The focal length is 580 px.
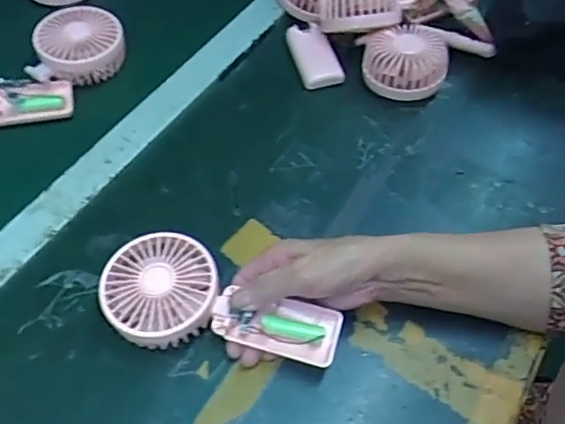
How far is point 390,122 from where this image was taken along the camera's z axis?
614 millimetres

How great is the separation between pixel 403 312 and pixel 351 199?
0.400 feet

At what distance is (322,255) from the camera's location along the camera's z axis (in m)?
0.425

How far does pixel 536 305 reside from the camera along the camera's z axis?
0.447 meters

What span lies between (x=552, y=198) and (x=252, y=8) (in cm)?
40.3

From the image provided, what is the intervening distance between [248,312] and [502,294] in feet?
0.642

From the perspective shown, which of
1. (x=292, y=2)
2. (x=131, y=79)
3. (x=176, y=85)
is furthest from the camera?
(x=131, y=79)

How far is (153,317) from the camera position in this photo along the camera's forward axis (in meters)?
0.430

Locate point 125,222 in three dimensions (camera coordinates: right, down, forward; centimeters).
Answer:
(-14.1, 1.0, 52.3)

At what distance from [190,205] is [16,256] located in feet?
0.506

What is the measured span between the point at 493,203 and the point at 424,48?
179mm

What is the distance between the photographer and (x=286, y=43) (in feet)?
2.201

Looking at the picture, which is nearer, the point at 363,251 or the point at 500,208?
the point at 363,251

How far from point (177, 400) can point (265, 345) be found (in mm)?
78

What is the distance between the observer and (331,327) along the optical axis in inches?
17.50

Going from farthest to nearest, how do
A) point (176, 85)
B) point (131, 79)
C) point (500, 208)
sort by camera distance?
point (131, 79) > point (176, 85) > point (500, 208)

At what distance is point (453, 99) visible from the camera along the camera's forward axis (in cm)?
63.6

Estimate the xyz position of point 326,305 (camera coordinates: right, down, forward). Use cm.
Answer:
(3.4, 7.2, 45.0)

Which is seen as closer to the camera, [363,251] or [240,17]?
[363,251]

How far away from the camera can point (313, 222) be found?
536 millimetres

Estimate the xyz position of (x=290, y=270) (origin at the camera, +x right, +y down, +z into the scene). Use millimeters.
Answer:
(6, 43, 426)

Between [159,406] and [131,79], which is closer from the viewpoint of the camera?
[159,406]

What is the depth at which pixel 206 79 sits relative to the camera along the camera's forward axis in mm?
637
